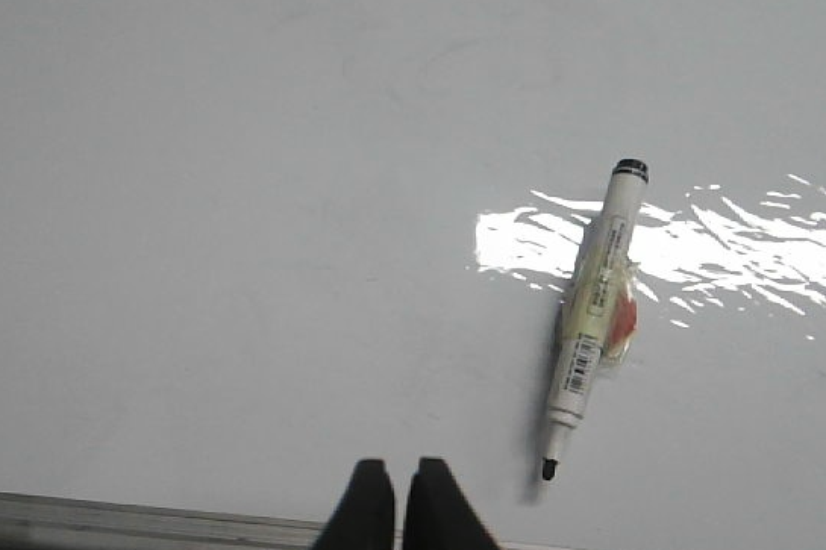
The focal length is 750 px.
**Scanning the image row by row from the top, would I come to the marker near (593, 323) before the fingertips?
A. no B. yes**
B.

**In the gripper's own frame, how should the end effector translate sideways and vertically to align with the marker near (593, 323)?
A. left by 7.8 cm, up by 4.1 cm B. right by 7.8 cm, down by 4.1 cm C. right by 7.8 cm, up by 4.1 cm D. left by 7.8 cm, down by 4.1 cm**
B.

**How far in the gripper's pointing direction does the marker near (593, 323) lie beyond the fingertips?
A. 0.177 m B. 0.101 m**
A.

